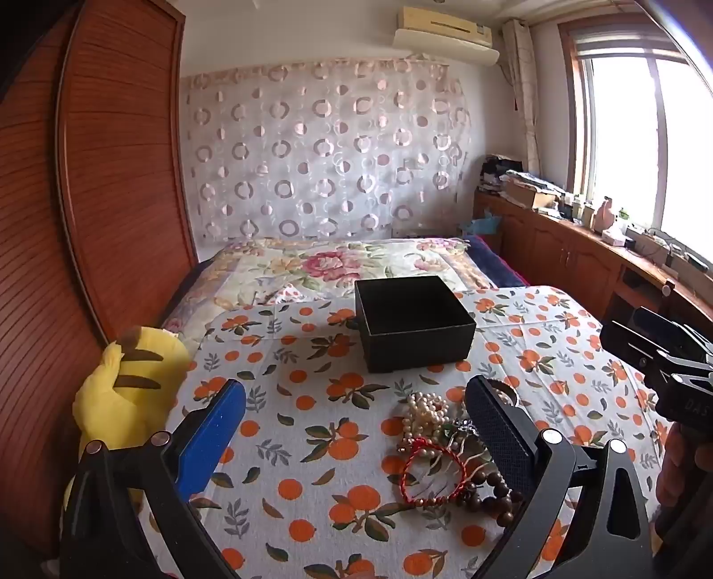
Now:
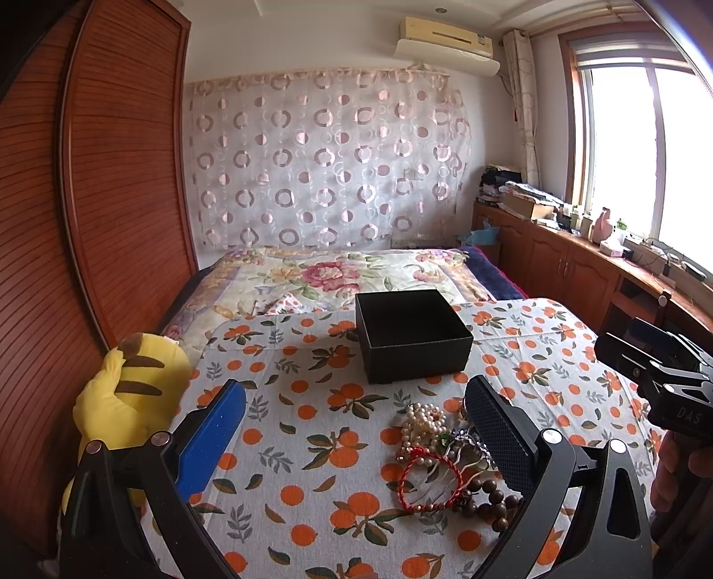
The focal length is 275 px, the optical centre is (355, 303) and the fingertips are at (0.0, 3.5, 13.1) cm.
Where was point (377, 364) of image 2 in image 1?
[377, 352]
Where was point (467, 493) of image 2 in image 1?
[471, 486]
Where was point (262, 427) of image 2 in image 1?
[259, 419]
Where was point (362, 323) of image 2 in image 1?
[361, 310]
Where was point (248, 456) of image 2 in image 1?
[245, 449]
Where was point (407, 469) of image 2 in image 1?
[409, 461]
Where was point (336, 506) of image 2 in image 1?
[335, 500]
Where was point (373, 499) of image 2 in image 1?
[374, 492]
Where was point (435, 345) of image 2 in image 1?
[437, 333]
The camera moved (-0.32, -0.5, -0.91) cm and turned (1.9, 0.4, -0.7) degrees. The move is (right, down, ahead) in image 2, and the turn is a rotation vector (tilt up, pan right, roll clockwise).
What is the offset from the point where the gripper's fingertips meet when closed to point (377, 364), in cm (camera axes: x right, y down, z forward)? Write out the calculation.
Match in image 1: (377, 352)
Lens distortion: small
Corrected for the turn = (377, 352) rotated by (-1.9, -0.4, 0.7) degrees = (375, 362)
Parallax in x = 375 - 377 = -2 px, too small to triangulate
Estimated depth ≈ 30.2 cm
Right of the camera = (x - centre x) * depth / focal length = (377 - 355) * 30.2 / 275 = 2.4 cm
Down from the camera = (y - centre y) * depth / focal length = (364 - 303) * 30.2 / 275 = 6.7 cm
Offset = (right, down, depth) - fingertips = (2.4, 6.7, 30.2) - (0.0, 3.5, 13.1) = (2.4, 3.2, 17.1) cm
Between the fingers? no
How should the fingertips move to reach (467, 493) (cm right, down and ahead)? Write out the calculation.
Match in image 1: (471, 486)
Lens distortion: too large to triangulate
Estimated depth ≈ 18.0 cm
Right of the camera ≈ 9.6 cm
Down from the camera ≈ 16.4 cm
Offset = (right, down, depth) - fingertips = (9.6, 16.4, 18.0) - (0.0, 3.5, 13.1) = (9.6, 12.9, 4.9) cm
Between the fingers? no
